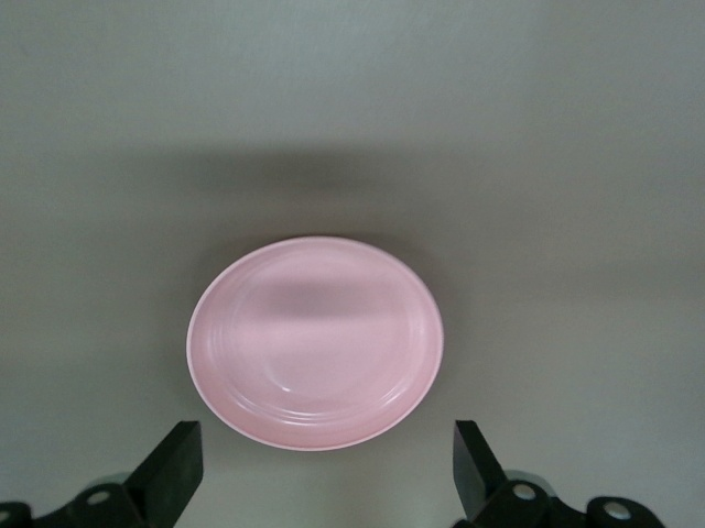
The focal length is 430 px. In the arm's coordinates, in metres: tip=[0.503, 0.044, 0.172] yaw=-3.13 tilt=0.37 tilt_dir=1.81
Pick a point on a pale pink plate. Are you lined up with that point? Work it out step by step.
Pale pink plate: at (316, 341)
Spot straight below the gripper: (320, 254)
Offset right in the image ≈ -0.008 m
Offset up in the image ≈ -0.078 m
Image right, in the arm's axes = (cos(yaw), sin(yaw)) = (cos(-3.13), sin(-3.13)) = (-1.000, -0.012)
Image up, in the arm's axes = (-sin(yaw), cos(yaw)) = (0.012, -1.000)
Move = offset right × image right + offset up × image up = -0.008 × (-1.000, -0.012) + (-0.078) × (0.012, -1.000) = (0.007, 0.078) m
Target = tip + move = (0.503, 0.044) + (0.007, 0.078) = (0.510, 0.122) m
Distance to move = √(0.007² + 0.078²) = 0.078 m
Lined up (within 0.02 m)? 0.078 ≥ 0.02, so no
